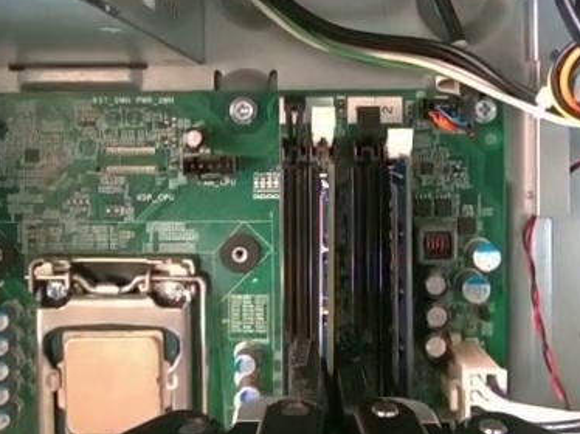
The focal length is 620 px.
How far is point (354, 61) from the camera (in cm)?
19.2
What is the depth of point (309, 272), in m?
0.18
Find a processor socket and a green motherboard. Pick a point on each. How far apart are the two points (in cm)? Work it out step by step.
Processor socket: at (113, 368), depth ≈ 18.1 cm
Green motherboard: at (107, 149), depth ≈ 18.7 cm
Difference in the image plane ≈ 6.5 cm
Depth difference = 18.7 - 18.1 = 0.6 cm
Distance = √(difference in the image plane² + depth difference²) = √(6.5² + 0.6²) = 6.5 cm
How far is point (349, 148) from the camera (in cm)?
17.6
